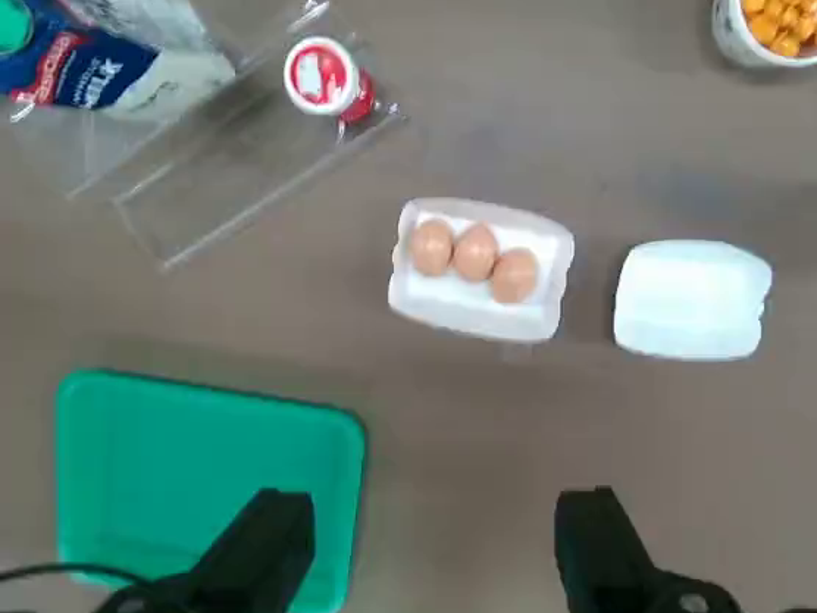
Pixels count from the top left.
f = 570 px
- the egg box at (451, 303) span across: 17.6 cm.
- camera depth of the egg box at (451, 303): 57.5 cm.
